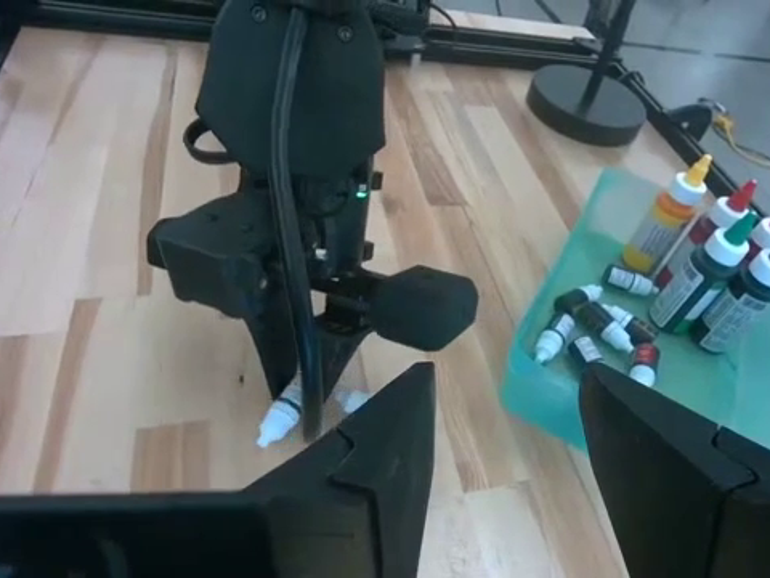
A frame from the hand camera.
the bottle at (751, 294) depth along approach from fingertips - 0.265 metres
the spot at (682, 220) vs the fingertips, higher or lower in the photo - higher
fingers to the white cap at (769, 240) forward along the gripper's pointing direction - 0.295 metres
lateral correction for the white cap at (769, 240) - 0.231 metres to the right
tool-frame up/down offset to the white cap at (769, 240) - 0.047 metres down
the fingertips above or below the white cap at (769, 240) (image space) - below
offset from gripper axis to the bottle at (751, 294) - 0.208 metres to the right / 0.081 metres down
